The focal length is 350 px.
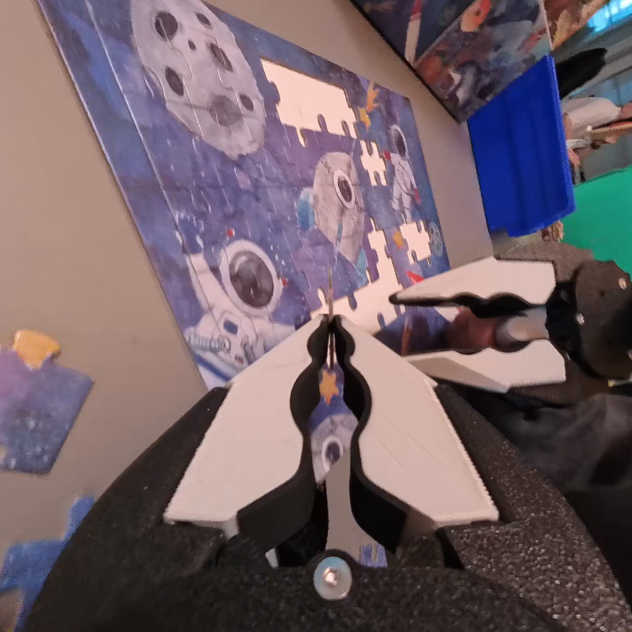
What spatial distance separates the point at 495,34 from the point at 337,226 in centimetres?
30.7

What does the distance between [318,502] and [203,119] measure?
0.18 metres

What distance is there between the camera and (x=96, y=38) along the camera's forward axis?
0.424 ft

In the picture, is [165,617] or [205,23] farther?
[205,23]

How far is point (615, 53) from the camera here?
5152mm

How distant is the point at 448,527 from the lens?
57mm

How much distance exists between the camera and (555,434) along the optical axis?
0.30m

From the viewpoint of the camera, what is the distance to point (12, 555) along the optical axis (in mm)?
85

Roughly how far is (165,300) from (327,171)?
0.442 ft

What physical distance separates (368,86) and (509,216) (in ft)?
1.04

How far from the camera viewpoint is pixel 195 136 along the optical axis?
15.1cm

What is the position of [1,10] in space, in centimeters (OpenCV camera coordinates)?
(-8.5, -8.2, 11.1)

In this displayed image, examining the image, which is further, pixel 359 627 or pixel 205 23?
pixel 205 23

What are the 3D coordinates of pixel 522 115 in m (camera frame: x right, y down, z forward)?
(0.268, -0.254, 0.464)

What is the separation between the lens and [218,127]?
0.529 ft

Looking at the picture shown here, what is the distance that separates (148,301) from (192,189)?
5.0cm

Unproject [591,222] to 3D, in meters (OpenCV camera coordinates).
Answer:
(0.981, -0.324, 1.218)

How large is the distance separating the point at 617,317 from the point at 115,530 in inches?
10.38

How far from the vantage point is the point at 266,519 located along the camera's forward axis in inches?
2.50

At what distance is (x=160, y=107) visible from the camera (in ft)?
0.47
